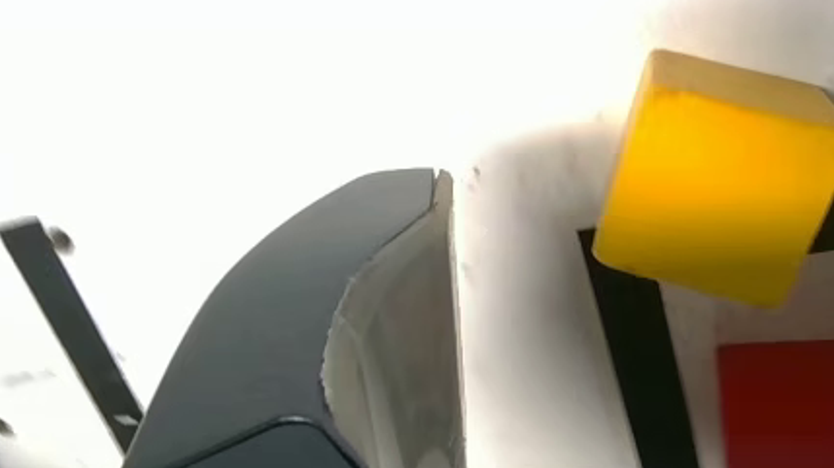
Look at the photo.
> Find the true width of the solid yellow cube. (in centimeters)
Approximately 4.1 centimetres
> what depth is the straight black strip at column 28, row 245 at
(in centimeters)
Approximately 25.6 centimetres
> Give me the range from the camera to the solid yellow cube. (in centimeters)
Approximately 14.6 centimetres
